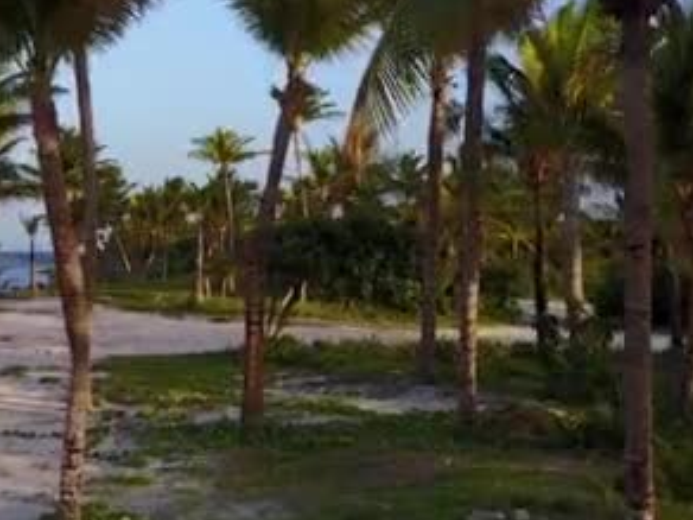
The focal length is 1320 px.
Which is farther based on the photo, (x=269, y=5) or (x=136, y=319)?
(x=136, y=319)

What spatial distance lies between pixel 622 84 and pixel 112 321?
116 feet

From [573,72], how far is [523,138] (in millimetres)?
1538

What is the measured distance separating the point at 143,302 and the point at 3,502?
4195 centimetres

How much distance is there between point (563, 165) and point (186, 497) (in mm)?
15866

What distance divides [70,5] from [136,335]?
91.6ft

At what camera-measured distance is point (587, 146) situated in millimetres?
21927

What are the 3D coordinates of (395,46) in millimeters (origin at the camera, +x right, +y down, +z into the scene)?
(377, -1658, 10255)

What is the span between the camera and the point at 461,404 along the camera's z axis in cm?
1790

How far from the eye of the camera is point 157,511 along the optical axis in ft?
39.7

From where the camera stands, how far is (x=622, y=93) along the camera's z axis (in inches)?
412

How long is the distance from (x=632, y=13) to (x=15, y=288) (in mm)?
56597

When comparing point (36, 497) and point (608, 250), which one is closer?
point (36, 497)

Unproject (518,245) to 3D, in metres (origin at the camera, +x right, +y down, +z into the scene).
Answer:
(6.87, -0.58, 53.38)

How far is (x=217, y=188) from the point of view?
69533 mm

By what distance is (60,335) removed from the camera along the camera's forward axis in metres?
37.0

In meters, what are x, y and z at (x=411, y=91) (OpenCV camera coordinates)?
(0.55, -1.42, 11.12)

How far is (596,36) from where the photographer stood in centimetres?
2519

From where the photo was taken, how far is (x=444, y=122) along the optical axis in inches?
965

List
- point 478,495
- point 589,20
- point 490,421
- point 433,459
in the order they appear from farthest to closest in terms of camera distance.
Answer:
point 589,20 > point 490,421 > point 433,459 > point 478,495

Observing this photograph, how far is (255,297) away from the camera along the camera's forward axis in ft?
56.6

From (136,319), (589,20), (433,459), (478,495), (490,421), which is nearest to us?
(478,495)

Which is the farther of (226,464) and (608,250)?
(608,250)
